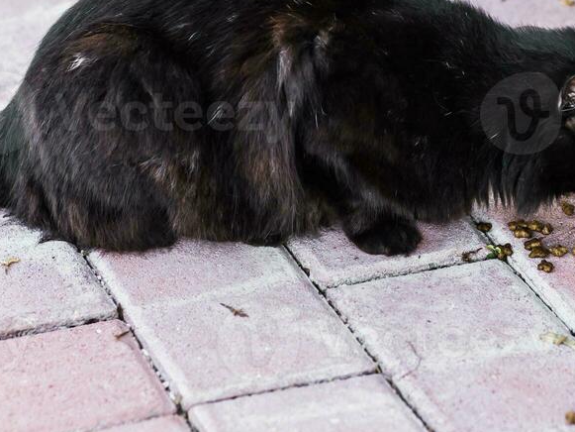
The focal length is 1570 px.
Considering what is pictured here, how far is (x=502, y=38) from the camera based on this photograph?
134 inches

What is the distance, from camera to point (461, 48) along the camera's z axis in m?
3.35

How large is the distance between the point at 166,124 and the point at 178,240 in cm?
34

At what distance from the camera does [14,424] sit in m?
3.05

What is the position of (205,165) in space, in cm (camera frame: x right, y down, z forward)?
(-18, -11, 341)

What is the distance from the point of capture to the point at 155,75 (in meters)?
3.31

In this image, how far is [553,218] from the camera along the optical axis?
364cm

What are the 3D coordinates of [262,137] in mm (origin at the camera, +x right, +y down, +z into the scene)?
(-53, -169, 3367)

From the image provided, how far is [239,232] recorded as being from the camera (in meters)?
3.53

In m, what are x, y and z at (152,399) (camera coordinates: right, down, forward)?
(-0.26, 0.36, 3.12)

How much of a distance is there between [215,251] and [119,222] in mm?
236

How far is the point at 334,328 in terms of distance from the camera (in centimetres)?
331

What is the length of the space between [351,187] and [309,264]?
0.21 m

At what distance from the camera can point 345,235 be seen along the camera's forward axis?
11.8 ft

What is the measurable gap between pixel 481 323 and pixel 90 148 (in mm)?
906

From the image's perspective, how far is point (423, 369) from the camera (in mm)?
3189

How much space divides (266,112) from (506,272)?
2.12 feet

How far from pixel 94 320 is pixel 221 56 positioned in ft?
2.03
